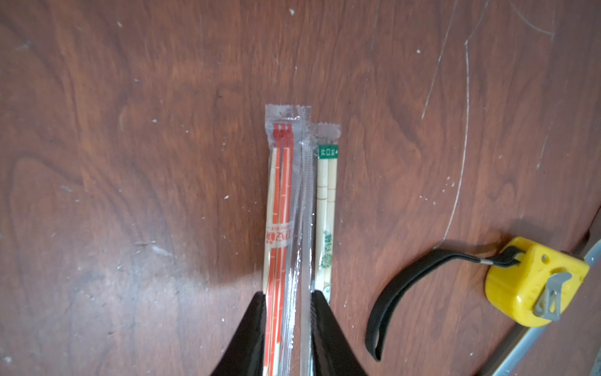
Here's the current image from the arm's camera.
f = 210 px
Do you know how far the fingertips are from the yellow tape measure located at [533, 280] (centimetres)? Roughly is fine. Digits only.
16
